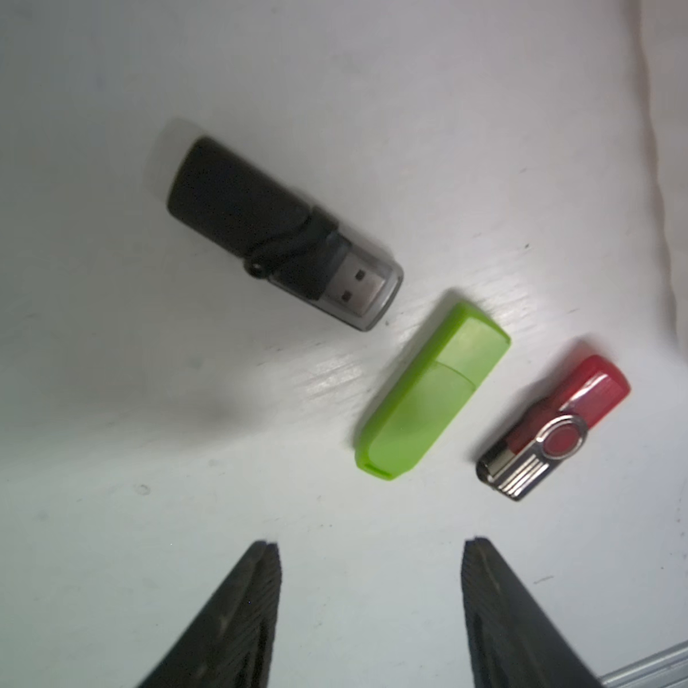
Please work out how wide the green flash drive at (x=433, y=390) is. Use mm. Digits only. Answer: 21
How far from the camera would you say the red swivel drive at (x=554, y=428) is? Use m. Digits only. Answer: 0.123
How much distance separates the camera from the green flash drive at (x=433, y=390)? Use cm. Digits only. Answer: 11.1
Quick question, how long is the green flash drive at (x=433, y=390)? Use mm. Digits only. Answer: 59
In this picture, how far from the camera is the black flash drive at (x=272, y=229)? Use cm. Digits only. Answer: 8.6
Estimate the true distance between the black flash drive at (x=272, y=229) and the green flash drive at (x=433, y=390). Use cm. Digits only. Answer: 5.9
